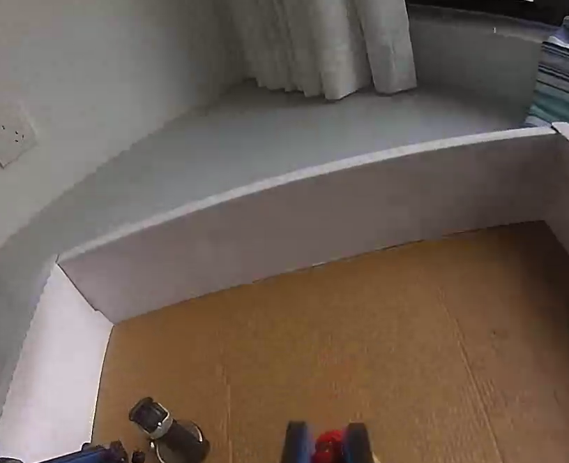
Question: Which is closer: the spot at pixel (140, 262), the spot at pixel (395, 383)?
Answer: The spot at pixel (395, 383)

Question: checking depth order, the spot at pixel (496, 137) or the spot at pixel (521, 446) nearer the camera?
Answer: The spot at pixel (521, 446)

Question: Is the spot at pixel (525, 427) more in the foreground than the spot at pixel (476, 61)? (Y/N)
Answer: Y

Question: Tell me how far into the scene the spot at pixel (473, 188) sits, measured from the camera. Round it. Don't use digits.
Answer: Thirty-four centimetres

